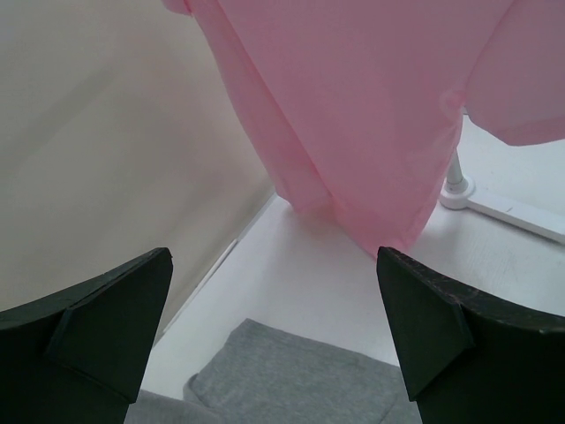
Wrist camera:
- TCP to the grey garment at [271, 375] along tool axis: 0.06 meters.
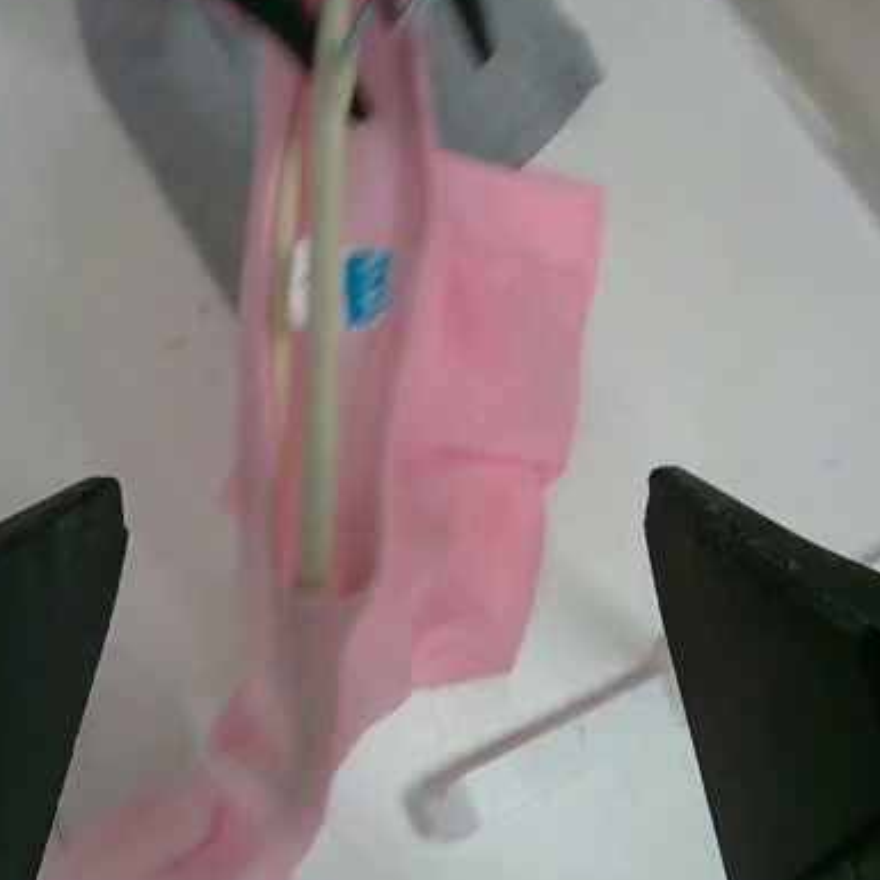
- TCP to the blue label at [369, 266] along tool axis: 0.09 meters.
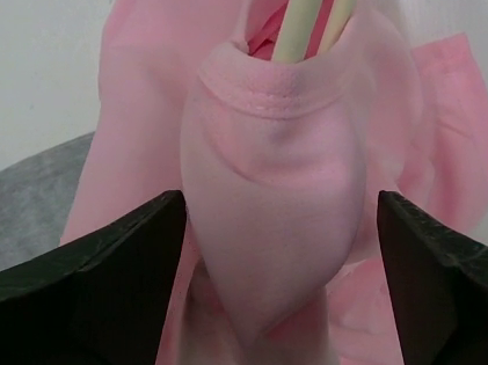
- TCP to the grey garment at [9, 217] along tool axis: 0.11 meters.
